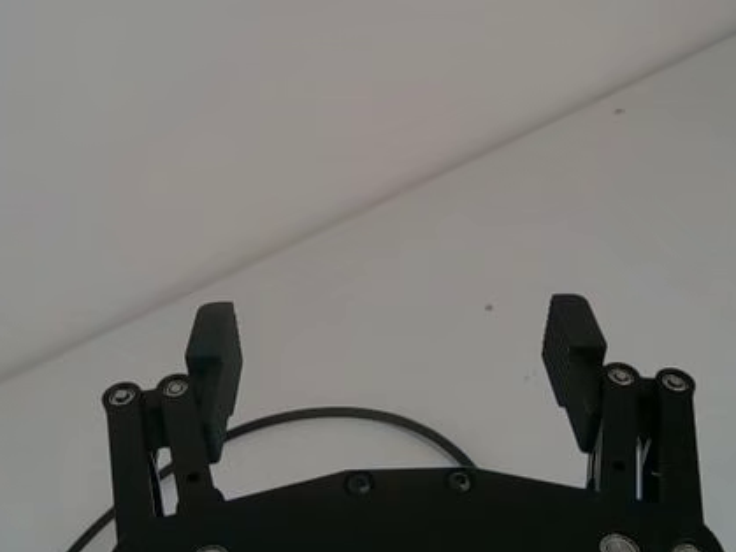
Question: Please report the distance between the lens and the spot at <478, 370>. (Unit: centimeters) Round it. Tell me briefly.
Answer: The camera is 41 centimetres from the spot at <478, 370>.

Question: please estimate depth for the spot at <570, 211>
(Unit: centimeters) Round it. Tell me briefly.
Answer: I'd say 53 centimetres.

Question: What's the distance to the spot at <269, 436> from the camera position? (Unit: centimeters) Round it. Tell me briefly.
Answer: 40 centimetres or so.

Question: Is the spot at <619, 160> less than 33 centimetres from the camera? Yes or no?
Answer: No.

